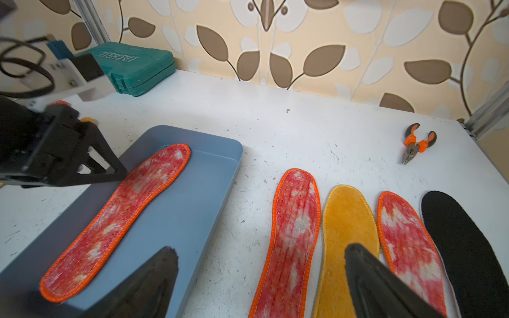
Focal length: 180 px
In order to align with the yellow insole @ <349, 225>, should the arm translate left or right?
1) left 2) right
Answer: 2
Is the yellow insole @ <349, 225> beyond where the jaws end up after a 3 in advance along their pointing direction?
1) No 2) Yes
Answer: 2
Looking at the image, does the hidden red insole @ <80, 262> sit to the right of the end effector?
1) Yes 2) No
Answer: 2
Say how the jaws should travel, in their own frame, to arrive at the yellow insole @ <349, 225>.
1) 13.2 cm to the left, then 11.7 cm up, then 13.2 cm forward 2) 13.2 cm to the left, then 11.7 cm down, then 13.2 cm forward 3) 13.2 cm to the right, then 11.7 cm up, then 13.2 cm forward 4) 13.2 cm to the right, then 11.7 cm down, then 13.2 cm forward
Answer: 4
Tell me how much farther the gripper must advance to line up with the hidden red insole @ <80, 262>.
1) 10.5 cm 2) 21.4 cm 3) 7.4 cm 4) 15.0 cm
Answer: 3
